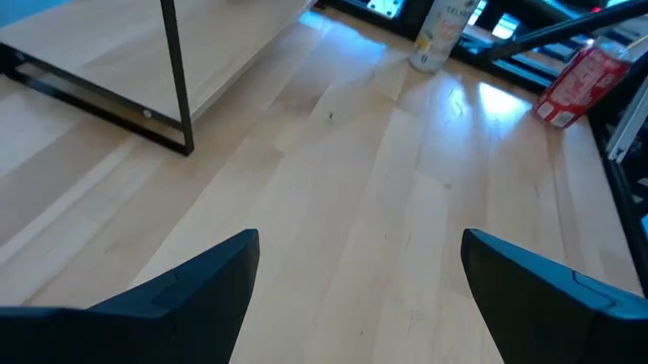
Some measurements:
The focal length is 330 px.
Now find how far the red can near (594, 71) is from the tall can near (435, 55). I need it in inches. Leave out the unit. 8.2
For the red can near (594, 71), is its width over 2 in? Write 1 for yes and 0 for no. 1
